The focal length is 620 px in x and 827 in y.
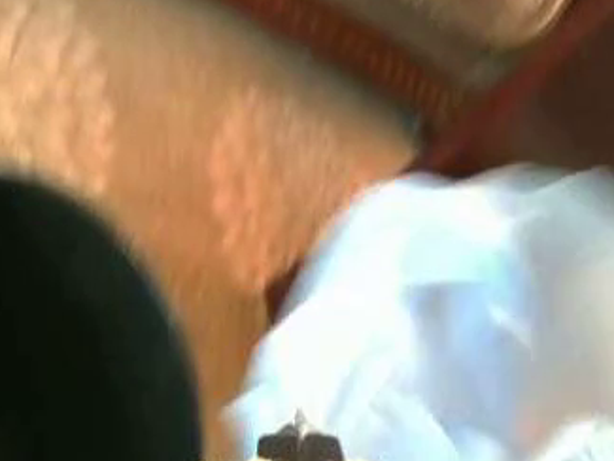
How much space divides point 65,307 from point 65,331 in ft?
0.062

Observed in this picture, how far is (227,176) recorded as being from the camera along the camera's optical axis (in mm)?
913

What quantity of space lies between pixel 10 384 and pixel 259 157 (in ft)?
1.777

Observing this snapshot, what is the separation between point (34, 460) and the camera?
519mm

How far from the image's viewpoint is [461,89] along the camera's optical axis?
126.5cm

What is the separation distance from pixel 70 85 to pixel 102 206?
0.133m

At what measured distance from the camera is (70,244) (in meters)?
0.431

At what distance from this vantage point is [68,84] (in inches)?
30.10

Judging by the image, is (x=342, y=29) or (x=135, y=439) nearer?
(x=135, y=439)

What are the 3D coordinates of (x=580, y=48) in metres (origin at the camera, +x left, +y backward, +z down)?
(-0.270, -0.627, -0.135)

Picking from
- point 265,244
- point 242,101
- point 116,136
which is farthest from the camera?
point 242,101

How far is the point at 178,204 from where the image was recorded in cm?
81.7

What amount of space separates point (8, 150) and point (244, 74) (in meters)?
0.463

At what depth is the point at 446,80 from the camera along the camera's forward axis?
1.238 meters

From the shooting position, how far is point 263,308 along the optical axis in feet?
2.811

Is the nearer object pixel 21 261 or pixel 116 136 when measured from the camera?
pixel 21 261

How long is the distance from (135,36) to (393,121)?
66.4cm

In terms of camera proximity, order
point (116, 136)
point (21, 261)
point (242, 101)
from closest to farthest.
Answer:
1. point (21, 261)
2. point (116, 136)
3. point (242, 101)

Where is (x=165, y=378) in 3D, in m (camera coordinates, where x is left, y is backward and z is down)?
(0.100, -0.428, 0.078)

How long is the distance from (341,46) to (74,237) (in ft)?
2.395

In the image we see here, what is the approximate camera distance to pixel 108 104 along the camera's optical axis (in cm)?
79.9

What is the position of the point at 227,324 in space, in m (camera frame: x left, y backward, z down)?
(0.104, -0.798, 0.091)

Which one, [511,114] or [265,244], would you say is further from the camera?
[265,244]
